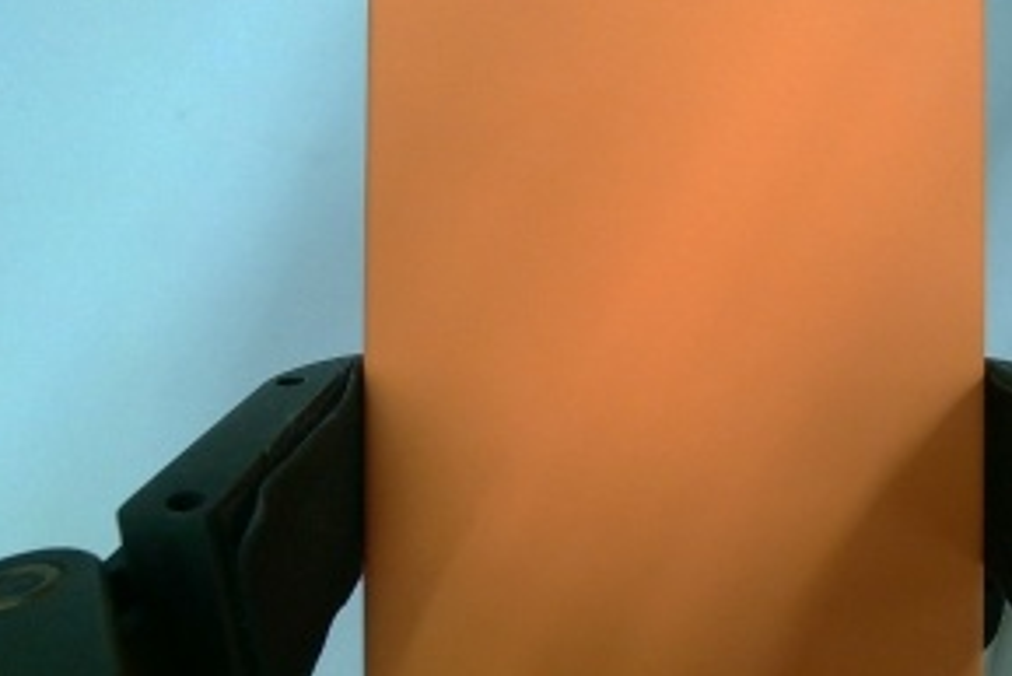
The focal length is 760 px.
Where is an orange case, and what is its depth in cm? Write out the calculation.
Pixel: (674, 197)
Edges: (372, 402), (978, 402)
Size in the image = 978 − 372 = 606 px
Real size ≈ 6.8 cm
Distance = focal length × real size ÷ size in the image = 760 × 6.8 ÷ 606 = 8.5 cm
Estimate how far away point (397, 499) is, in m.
0.084
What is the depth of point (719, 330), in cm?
8.4
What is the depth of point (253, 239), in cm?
21.1
